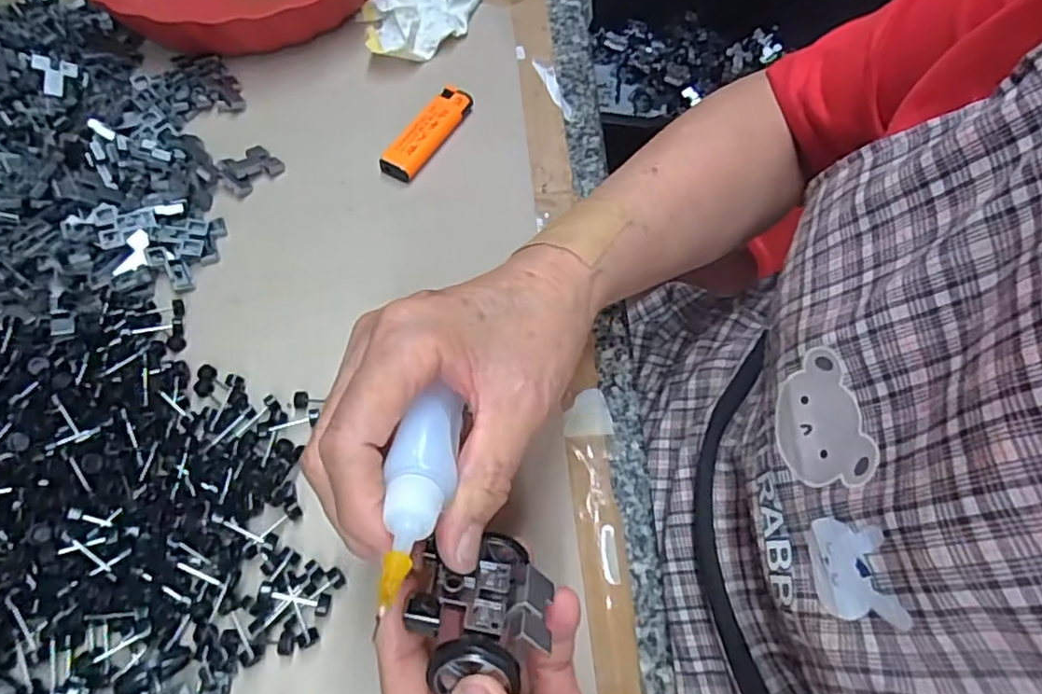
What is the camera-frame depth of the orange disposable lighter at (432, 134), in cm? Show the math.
Opposite edges: (463, 90), (389, 176)
True size parallel to the image plane: about 7.6 cm
Size in the image = sqrt((463 - 389)^2 + (176 - 90)^2) = 113 px
Focal length: about 630 px
Distance = focal length * true size / size in the image = 630 * 7.6 / 113 = 42.4 cm
